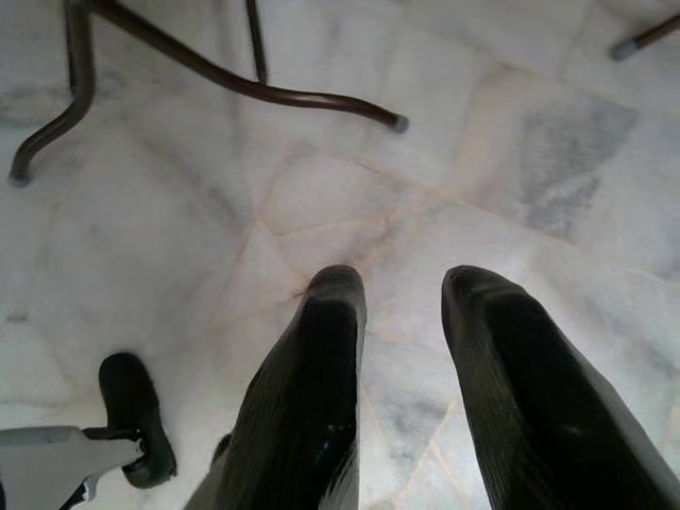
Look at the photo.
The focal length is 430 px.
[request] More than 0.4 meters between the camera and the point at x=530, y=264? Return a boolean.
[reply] true
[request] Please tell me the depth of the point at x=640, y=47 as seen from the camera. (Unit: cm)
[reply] around 72 centimeters
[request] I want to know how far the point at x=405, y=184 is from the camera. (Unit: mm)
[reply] around 686 millimeters
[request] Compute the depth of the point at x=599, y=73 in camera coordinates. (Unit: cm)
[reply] around 73 centimeters
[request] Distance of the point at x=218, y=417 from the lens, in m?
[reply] around 0.64 meters
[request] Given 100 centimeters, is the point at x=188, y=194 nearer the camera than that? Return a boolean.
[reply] true
